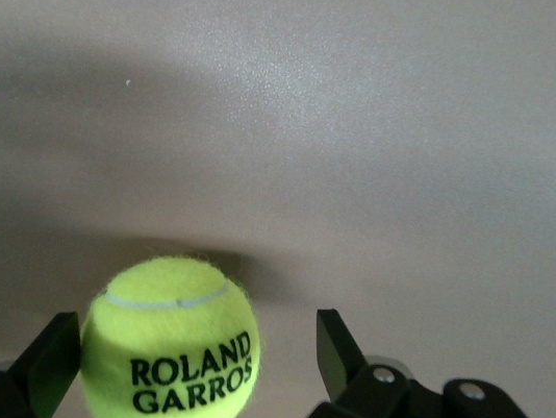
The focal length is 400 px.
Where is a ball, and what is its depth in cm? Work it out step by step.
Location: (171, 337)
Edge pixels: (82, 339), (259, 339)
Size in pixels = 259 - 82 = 177 px
Physical size: about 5.9 cm
Distance from the camera = focal length * physical size / size in pixels = 400 * 5.9 / 177 = 13.3 cm
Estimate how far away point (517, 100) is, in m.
0.180
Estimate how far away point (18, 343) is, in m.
0.174
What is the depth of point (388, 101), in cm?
17.3
